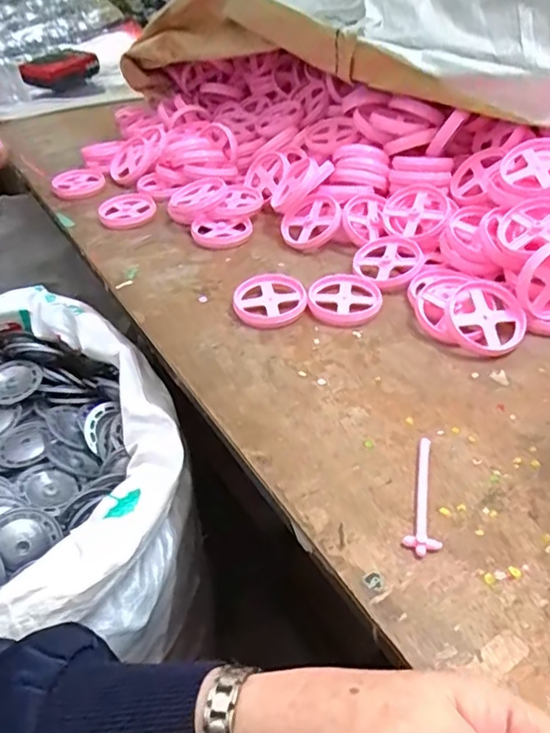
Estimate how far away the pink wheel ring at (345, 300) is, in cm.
51.1
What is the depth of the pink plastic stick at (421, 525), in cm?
35.8
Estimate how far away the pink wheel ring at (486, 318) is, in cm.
46.4
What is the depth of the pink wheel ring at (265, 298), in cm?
51.2
